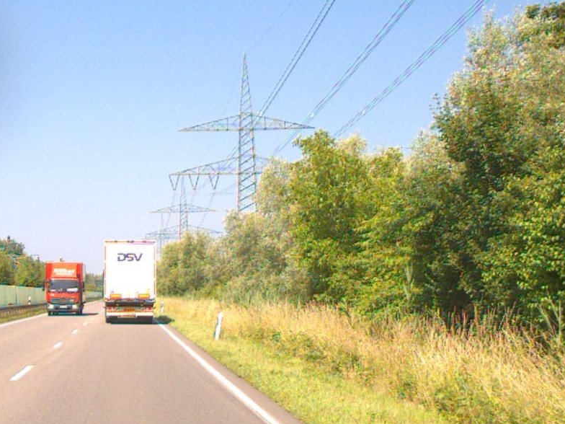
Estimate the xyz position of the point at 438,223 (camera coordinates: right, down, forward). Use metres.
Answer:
(3.45, 0.26, 26.46)

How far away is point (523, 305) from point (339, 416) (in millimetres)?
9173

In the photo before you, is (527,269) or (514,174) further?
(514,174)

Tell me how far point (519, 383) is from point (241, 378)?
9.43 metres

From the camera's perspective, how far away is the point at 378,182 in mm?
43143

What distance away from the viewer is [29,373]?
72.9 feet

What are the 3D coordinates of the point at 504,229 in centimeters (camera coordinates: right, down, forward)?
(431, 35, 2336)

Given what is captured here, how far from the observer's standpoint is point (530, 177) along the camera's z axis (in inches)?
808

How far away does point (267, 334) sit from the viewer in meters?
35.2

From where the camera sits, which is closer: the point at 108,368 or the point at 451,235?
the point at 108,368

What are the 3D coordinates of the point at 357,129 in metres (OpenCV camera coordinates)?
(3.20, -3.39, 51.59)

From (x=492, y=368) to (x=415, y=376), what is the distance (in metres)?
3.34

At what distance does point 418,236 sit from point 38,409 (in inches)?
493

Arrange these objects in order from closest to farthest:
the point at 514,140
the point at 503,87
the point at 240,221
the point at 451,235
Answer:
1. the point at 514,140
2. the point at 451,235
3. the point at 503,87
4. the point at 240,221

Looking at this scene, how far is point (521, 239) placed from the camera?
20.3 meters

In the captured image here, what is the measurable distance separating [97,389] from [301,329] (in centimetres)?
1136

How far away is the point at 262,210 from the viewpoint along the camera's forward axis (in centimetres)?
6481

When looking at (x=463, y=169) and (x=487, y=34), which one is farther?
(x=487, y=34)

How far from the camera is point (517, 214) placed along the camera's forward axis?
20.2 meters

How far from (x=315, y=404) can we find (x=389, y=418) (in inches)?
37.5

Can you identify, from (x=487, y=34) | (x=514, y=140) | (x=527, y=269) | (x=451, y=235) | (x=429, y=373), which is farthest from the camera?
(x=487, y=34)

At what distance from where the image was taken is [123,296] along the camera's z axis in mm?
55982

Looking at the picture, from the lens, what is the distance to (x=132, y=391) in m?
18.2
